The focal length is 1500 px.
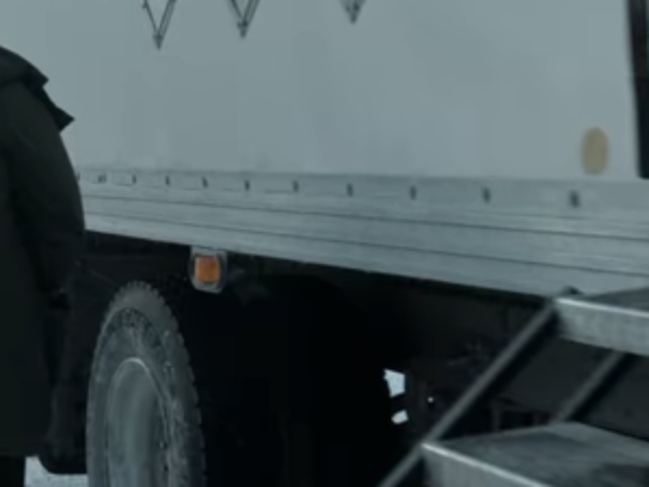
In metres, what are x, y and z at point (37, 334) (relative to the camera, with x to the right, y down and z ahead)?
(-0.67, 0.21, 3.49)

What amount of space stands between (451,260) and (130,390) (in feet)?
6.27

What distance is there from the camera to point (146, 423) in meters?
4.46

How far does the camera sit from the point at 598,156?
2453 millimetres

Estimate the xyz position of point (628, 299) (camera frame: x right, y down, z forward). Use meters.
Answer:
(0.44, 0.08, 2.25)

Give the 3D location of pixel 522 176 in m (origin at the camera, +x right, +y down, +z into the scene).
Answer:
(0.33, -0.11, 2.63)

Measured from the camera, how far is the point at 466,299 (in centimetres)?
341

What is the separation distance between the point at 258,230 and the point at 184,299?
588 millimetres

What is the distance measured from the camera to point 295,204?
3.43 meters

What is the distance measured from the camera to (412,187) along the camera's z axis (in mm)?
2955

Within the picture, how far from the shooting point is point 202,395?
3.92 metres

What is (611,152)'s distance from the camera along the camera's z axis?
2.43m

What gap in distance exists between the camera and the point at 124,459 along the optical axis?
4535mm

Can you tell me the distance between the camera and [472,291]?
330cm
